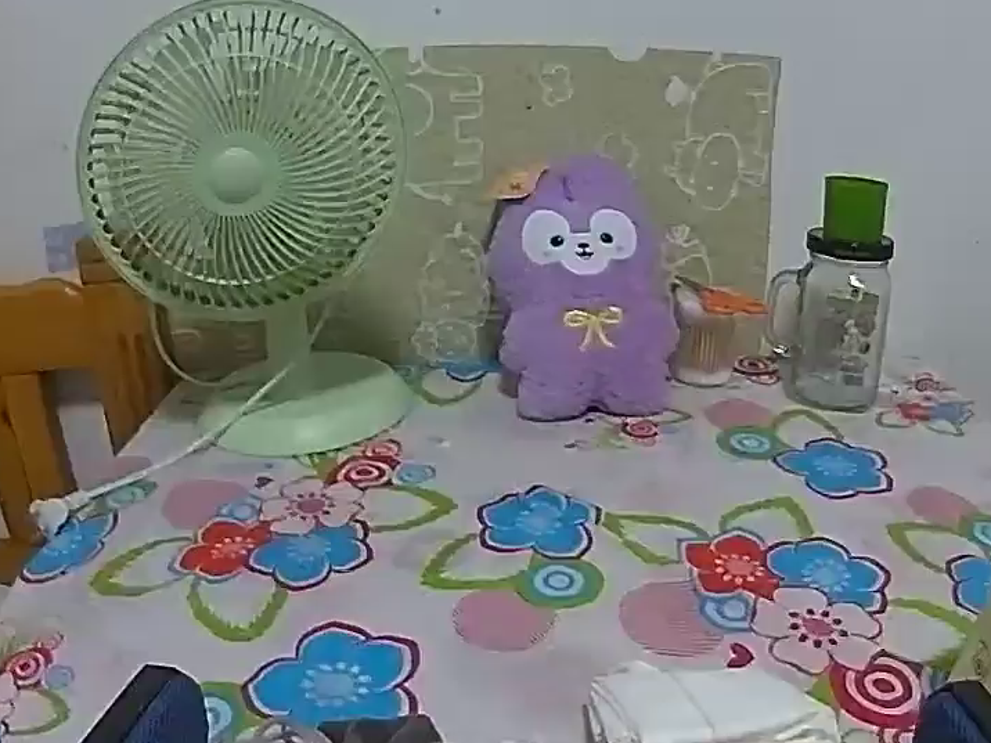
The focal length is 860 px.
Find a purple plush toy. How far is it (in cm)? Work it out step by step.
Location: (586, 295)
Edges: (497, 299), (666, 279)
Apparent size = sqrt((666 - 497)^2 + (299 - 279)^2) = 170 px
True size ≈ 13.5 cm
Depth = focal length * true size / apparent size = 860 * 13.5 / 170 = 68.3 cm
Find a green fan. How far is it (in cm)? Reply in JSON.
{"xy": [244, 212], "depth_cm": 48.6}
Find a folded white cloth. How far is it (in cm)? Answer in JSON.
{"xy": [707, 713], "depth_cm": 31.0}
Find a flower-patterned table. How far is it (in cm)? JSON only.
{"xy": [548, 461], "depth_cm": 59.4}
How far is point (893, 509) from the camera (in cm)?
52.6
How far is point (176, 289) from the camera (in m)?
0.520
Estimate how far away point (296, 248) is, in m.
0.518
